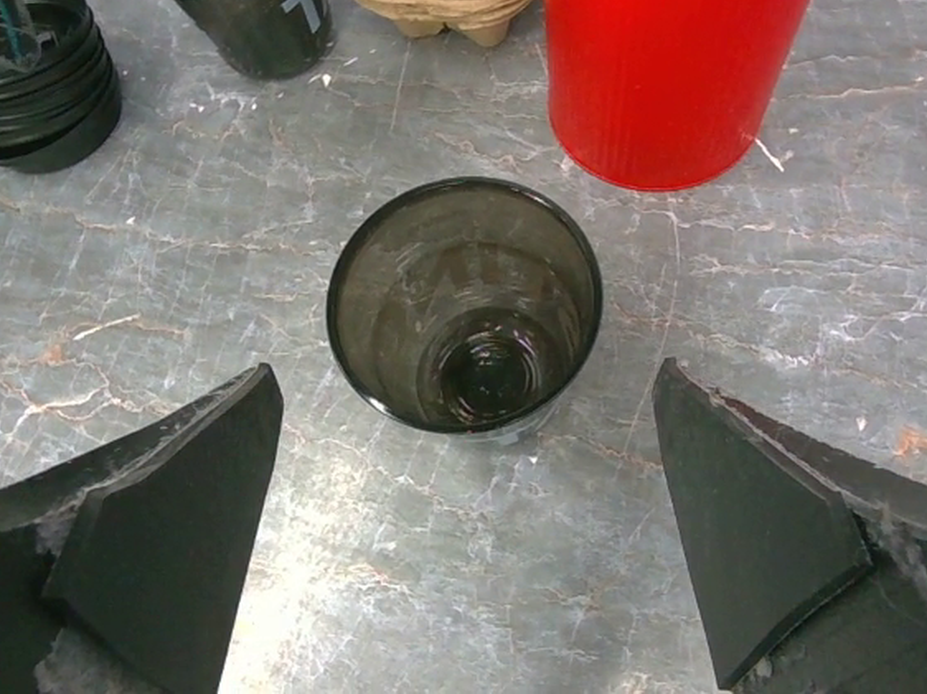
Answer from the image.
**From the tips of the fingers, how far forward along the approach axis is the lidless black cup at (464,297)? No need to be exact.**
Roughly 11 cm.

